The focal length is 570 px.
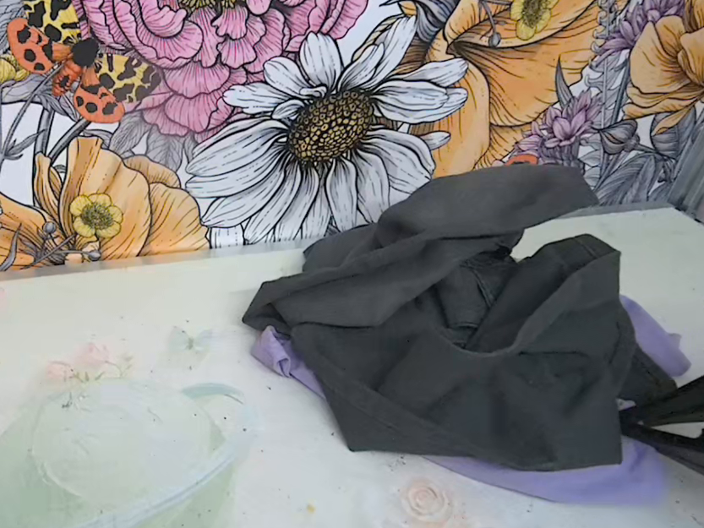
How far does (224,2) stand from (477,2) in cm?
28.6

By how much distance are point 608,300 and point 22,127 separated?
0.553m

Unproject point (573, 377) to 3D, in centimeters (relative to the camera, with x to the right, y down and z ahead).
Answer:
(16.1, 8.2, 51.4)

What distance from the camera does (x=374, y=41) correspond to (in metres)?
0.647

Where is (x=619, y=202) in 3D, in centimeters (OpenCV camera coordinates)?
(36.2, -8.6, 96.2)

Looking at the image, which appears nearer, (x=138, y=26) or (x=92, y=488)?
(x=92, y=488)

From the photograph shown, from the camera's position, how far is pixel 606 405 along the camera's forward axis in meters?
0.501

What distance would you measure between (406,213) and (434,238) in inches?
2.78

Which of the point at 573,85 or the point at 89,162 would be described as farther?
the point at 573,85

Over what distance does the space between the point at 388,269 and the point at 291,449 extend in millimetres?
165

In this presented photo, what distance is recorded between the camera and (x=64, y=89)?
517 millimetres

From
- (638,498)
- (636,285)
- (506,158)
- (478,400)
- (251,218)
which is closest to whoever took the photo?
(478,400)

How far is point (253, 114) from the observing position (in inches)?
24.62

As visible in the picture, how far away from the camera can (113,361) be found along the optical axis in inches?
19.49

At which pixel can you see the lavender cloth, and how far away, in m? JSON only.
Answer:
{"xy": [565, 483], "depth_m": 0.503}

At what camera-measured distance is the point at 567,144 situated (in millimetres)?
853

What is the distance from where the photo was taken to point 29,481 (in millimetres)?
385

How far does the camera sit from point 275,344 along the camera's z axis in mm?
517
